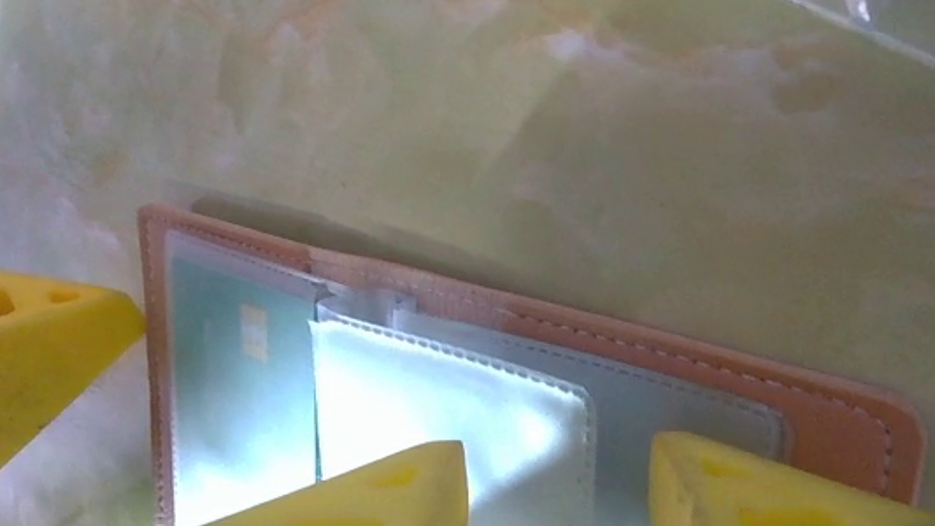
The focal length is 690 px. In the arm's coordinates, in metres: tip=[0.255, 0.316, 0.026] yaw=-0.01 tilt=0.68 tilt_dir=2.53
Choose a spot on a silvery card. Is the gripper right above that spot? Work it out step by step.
Silvery card: pixel (444, 391)
Spot straight below the gripper: (593, 443)
Gap right in the picture ≈ -0.027 m
Gap up in the picture ≈ 0.004 m
Picture right, in the arm's axes = (cos(yaw), sin(yaw)) = (cos(-0.01), sin(-0.01)) = (1.000, -0.010)
Picture up, in the arm's axes = (-sin(yaw), cos(yaw)) = (0.010, 1.000)
Move = gap right × picture right + gap up × picture up = -0.027 × (1.000, -0.010) + 0.004 × (0.010, 1.000) = (-0.027, 0.004) m
New position = tip + move = (0.255, 0.316) + (-0.027, 0.004) = (0.228, 0.320) m
Length of the move = √((-0.027)² + 0.004²) = 0.027 m
Lined up (within 0.02 m)? 0.027 ≥ 0.02, so no
